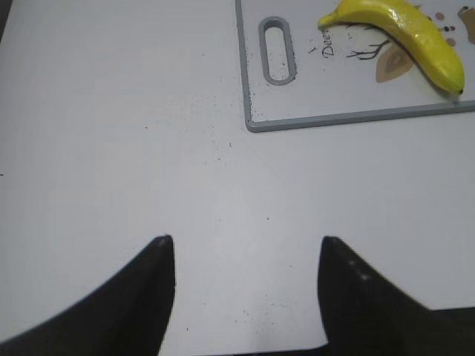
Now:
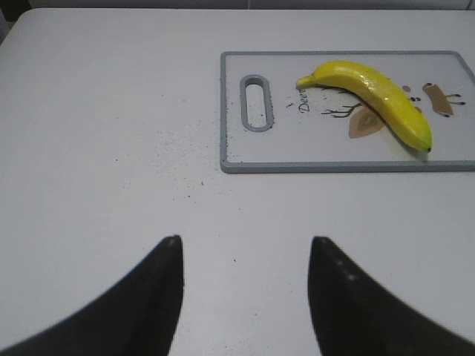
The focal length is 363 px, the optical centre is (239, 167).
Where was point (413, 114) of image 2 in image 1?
[445, 52]
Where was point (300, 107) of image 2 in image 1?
[324, 52]
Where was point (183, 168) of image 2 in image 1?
[210, 131]
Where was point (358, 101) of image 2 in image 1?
[385, 38]
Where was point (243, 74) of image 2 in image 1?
[261, 17]
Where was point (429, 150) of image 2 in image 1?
[461, 92]
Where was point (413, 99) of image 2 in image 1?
[446, 29]
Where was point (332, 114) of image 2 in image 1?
[357, 56]
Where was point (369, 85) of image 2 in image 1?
[398, 21]
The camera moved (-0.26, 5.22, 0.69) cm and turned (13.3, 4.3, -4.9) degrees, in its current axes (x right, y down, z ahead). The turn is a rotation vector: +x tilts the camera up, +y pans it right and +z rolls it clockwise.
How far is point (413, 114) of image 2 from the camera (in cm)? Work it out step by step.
Match in image 1: (445, 52)
Lens distortion: small
With the camera's turn undone = (445, 52) rotated by (-13.3, -4.3, 4.9) degrees = (408, 158)
Shift in y = 158 - 114 = 44 px
Pixels from centre = 158 - 167 = -9 px
Depth = (focal length · move down - pixels from centre · move ahead) / shift = (363 · 5.22 - (-9) · 0.69) / 44 = (1894.86 - (-6.21)) / 44 = 1901.07 / 44 = 43.2 cm
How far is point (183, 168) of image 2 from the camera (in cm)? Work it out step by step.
Match in image 1: (210, 131)
Lens distortion: small
With the camera's turn undone = (210, 131) rotated by (-13.3, -4.3, 4.9) degrees = (182, 212)
Shift in y = 212 - 168 = 44 px
Pixels from centre = 212 - 167 = 45 px
Depth = (focal length · move down - pixels from centre · move ahead) / shift = (363 · 5.22 - 45 · 0.69) / 44 = (1894.86 - 31.05) / 44 = 1863.81 / 44 = 42.4 cm
